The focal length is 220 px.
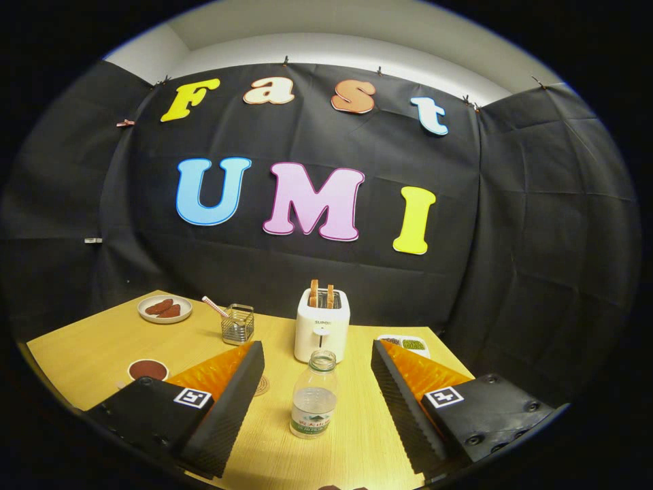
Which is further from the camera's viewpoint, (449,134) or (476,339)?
(449,134)

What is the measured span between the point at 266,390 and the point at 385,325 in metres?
0.62

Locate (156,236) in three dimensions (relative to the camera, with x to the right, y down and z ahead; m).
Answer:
(-0.731, -0.052, 0.755)

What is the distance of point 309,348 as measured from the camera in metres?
0.46

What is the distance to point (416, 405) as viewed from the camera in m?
0.06

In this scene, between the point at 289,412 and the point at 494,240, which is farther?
the point at 494,240

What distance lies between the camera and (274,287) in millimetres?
792

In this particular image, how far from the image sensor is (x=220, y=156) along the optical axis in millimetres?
766

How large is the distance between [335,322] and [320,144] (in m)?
0.73

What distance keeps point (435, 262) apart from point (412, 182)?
0.39m

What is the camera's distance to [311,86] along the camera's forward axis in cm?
78.7

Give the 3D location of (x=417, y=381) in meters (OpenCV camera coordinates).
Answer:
(0.045, 0.074, 0.081)

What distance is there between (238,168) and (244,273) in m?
0.47

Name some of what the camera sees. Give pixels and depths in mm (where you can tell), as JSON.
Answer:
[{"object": "round coaster", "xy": [262, 385]}, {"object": "clear plastic bottle", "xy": [313, 401]}, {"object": "plate", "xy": [164, 308], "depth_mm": 575}, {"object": "glass cup", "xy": [237, 324]}, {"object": "wooden table", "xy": [97, 347]}, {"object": "white tray", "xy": [407, 344]}]

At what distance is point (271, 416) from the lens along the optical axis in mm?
262

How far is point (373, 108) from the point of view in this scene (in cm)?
81.7

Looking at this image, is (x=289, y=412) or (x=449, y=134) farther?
(x=449, y=134)

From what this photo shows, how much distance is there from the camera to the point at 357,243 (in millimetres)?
812
